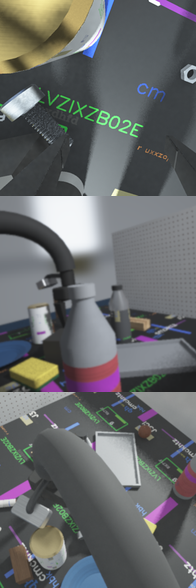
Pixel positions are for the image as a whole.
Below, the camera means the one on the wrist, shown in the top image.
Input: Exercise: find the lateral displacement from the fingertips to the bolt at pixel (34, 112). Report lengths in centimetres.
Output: Something like 7.7 cm to the left.
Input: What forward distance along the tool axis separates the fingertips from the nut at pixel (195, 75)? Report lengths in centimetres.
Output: 4.7 cm more.
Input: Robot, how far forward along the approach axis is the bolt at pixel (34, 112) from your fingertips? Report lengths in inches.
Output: About 1.1 in.
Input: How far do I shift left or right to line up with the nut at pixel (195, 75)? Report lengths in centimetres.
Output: Just about 8.1 cm to the right.
